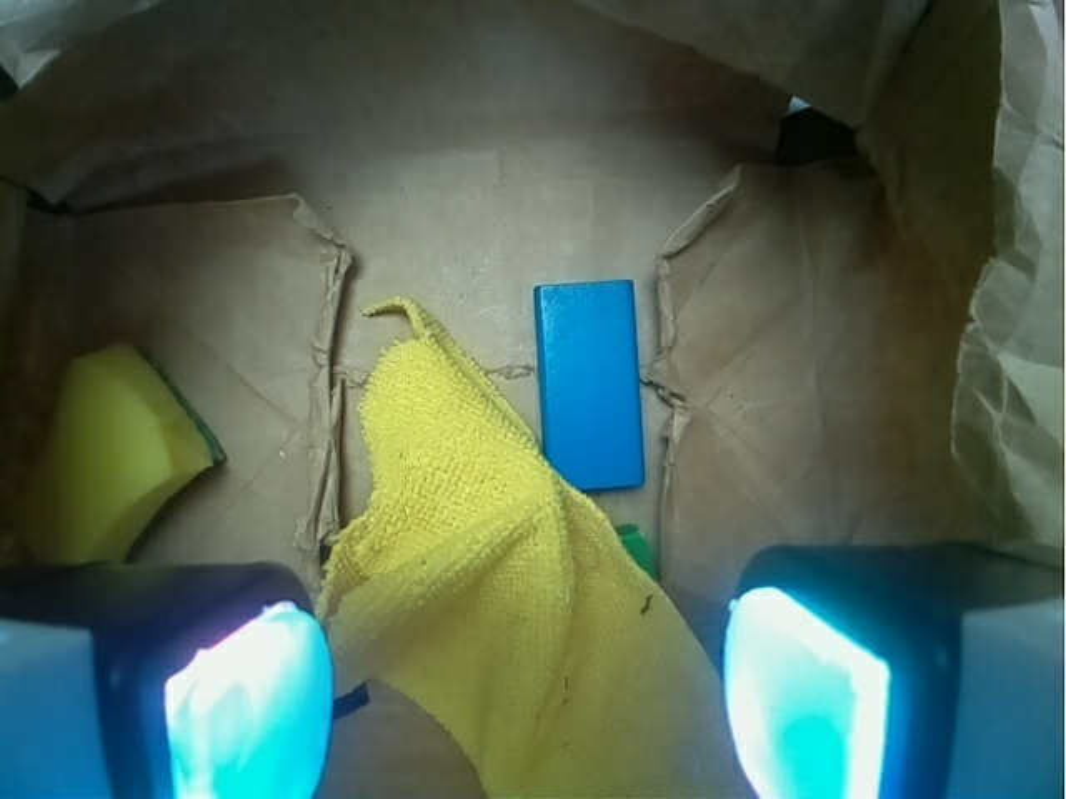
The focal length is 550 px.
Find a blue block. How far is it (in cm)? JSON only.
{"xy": [587, 320], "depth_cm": 16.1}
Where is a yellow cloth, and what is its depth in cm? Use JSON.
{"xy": [483, 591], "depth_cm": 13.8}
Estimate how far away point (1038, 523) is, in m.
0.08
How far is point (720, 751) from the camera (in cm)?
11.1
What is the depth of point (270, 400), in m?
0.17
